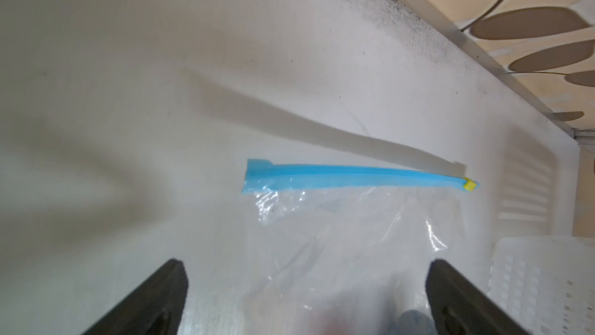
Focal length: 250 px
Input: lateral delta fingertips to the white basket located at (564,282)
Options: right 0.270 m | left 0.270 m
Output: right 0.270 m
Input: Would the white basket located at (564,282) remain out ahead of the end effector after it moves 0.2 m forward?
Options: No | Yes
Output: No
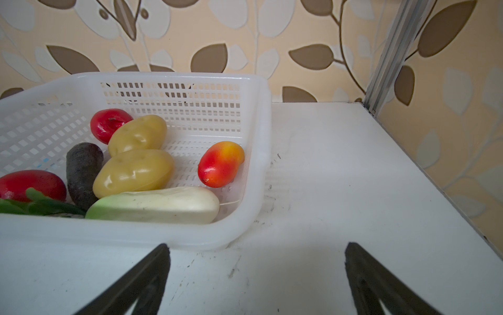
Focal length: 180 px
Input: lateral delta fingertips to the red-yellow fruit located at (222,159)
Options: left 0.043 m | right 0.043 m
Output: left 0.043 m
Input: Would the white basket located at (212,107) remain out ahead of the end effector after it moves 0.46 m forward?
Options: No | Yes
Output: No
